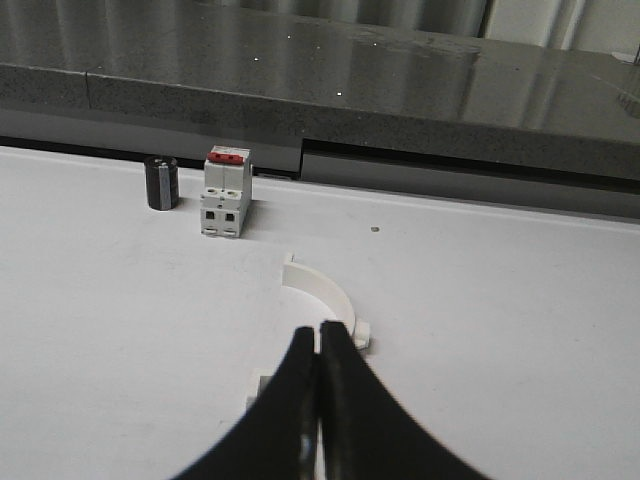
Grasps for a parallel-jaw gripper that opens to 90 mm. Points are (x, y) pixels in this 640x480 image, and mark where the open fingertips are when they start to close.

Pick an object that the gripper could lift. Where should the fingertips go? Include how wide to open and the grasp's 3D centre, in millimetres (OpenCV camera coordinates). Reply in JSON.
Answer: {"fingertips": [[319, 328], [365, 308]], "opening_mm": 45, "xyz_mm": [20, 67, 371]}

